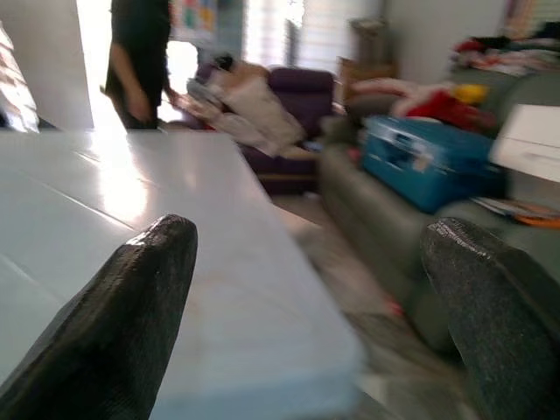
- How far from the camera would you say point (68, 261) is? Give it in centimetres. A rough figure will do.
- 33 centimetres
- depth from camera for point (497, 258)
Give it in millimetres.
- 71 millimetres
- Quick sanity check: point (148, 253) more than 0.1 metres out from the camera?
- no
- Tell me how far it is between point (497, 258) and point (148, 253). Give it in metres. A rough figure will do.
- 0.07 metres
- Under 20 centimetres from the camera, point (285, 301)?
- no
